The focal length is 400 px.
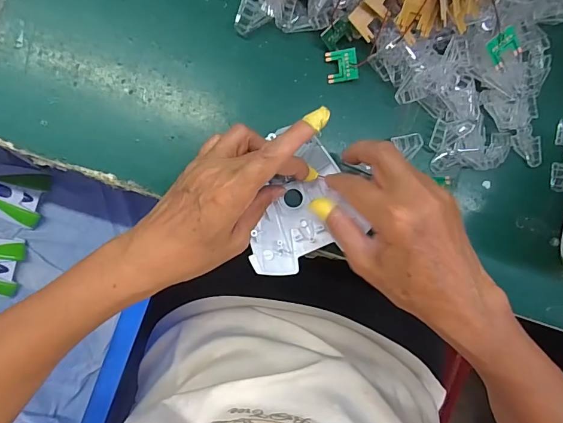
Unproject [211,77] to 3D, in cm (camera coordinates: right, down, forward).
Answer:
(-5.7, -11.0, 33.0)

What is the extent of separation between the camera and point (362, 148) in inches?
11.04

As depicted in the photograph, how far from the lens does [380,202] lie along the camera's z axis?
249 mm

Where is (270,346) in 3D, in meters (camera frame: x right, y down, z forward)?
(-0.011, 0.136, 0.405)

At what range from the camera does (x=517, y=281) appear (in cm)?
36.2

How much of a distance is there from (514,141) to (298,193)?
0.201 m

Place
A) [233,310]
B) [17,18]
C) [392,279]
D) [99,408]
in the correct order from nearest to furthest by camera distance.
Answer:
1. [392,279]
2. [17,18]
3. [99,408]
4. [233,310]

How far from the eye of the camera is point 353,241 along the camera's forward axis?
0.278m

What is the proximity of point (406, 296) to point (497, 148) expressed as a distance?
7.14 inches

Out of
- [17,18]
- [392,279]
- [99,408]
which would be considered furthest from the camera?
[99,408]

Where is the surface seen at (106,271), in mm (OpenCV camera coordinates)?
(-117, 40, 270)

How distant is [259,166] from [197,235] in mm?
63

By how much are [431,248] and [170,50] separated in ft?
0.827

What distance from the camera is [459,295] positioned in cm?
25.0

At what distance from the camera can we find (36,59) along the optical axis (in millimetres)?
316

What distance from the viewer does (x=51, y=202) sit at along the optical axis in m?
0.688

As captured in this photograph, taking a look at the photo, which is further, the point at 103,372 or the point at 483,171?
the point at 103,372

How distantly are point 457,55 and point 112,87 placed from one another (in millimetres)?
282

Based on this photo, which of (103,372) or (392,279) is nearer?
(392,279)

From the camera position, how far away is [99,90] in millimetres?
321

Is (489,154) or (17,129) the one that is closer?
(17,129)

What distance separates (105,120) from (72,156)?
3.9 centimetres

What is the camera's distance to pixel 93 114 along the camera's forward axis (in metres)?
0.322
